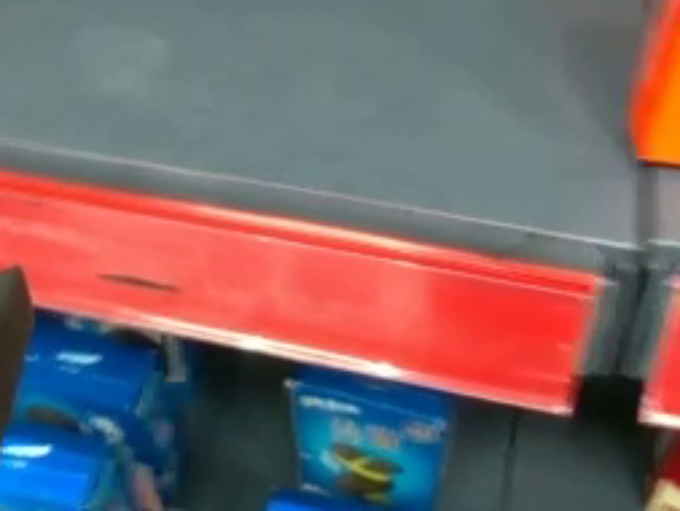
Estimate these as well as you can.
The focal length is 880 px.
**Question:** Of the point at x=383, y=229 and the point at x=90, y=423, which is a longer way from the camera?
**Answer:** point at x=90, y=423

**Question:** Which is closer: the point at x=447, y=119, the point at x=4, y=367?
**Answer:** point at x=4, y=367

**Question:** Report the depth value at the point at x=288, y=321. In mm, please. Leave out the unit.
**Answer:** 254

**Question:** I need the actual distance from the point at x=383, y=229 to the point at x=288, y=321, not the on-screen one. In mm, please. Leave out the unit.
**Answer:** 38

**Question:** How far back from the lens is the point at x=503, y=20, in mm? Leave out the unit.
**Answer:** 309

